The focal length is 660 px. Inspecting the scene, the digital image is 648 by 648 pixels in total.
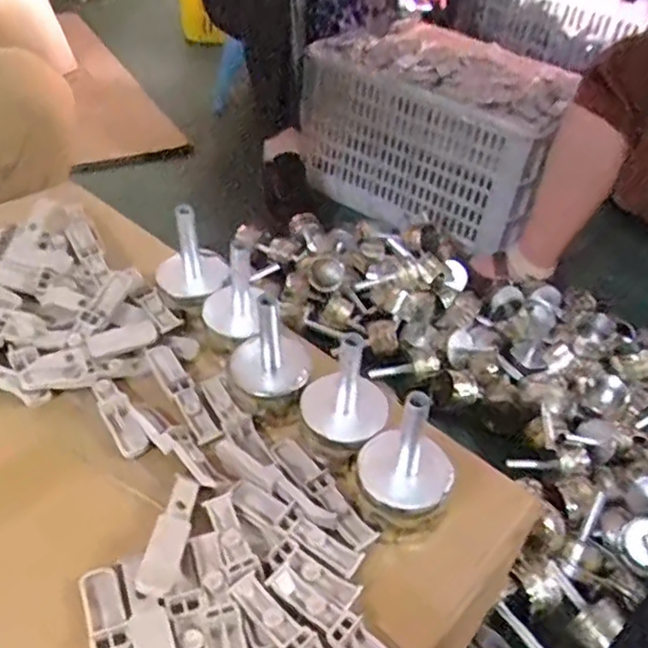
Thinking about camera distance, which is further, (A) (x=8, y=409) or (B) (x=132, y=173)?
(B) (x=132, y=173)

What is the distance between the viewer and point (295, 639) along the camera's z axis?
365 mm

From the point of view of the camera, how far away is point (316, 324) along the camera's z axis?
1.077 meters

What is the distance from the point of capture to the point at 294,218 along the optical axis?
4.322ft

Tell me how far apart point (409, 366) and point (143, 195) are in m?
0.689

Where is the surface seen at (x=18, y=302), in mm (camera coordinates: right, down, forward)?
(-264, -19, 570)

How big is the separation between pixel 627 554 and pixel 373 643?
51.2 cm

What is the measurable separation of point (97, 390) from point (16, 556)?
134mm

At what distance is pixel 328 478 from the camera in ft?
1.499

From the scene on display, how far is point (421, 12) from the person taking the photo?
1.487 m

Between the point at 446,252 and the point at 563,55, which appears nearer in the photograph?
the point at 446,252

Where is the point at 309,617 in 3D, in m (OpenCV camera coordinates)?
(-0.009, 0.169, 0.379)

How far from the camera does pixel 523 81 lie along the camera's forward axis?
1310 millimetres

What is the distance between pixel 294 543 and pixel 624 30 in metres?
1.701

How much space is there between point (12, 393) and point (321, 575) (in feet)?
0.900

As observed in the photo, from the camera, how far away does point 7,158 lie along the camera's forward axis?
71.6cm

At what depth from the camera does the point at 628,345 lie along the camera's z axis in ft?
3.377

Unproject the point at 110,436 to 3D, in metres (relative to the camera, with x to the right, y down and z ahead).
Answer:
(-0.156, 0.082, 0.484)

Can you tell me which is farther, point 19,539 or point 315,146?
point 315,146

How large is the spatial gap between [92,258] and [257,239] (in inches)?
25.32

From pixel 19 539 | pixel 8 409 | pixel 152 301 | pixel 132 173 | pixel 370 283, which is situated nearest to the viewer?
pixel 19 539

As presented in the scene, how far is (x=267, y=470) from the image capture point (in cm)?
44.7

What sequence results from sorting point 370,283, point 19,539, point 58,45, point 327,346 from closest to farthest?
point 19,539 < point 327,346 < point 370,283 < point 58,45
